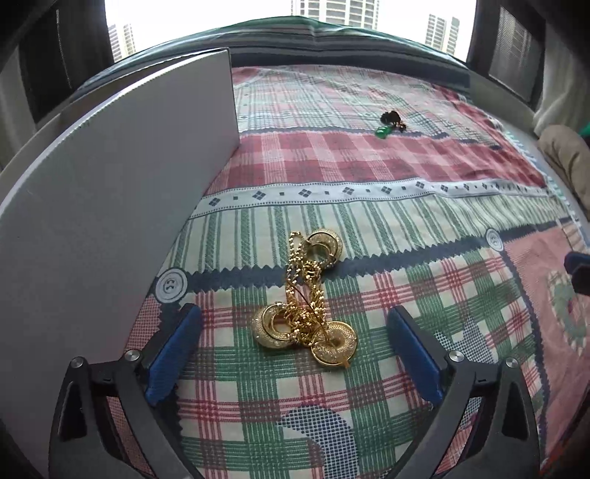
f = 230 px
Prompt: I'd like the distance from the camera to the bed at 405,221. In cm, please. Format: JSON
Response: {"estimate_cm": 14.4}

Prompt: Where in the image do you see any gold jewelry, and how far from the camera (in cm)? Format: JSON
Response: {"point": [307, 301], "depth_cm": 11.3}

